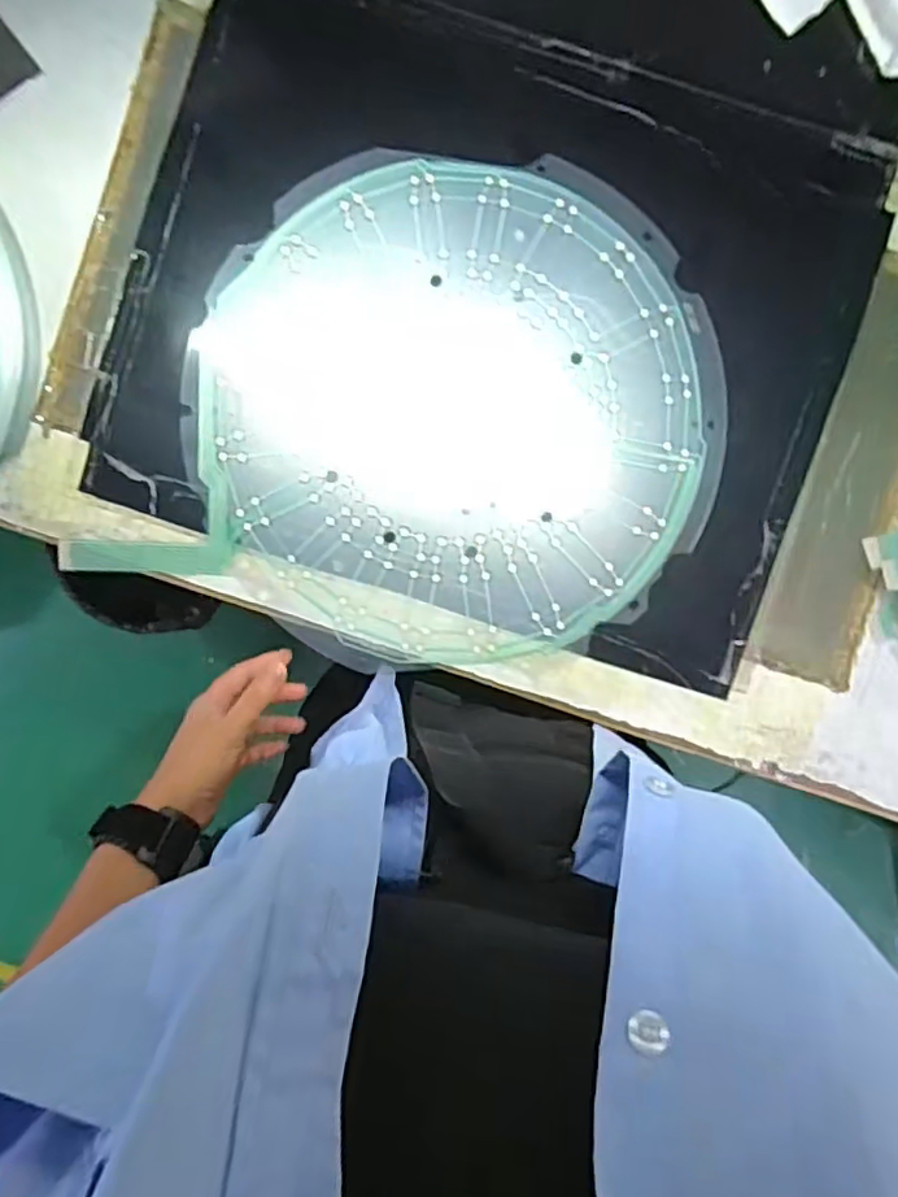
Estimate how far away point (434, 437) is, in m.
0.52
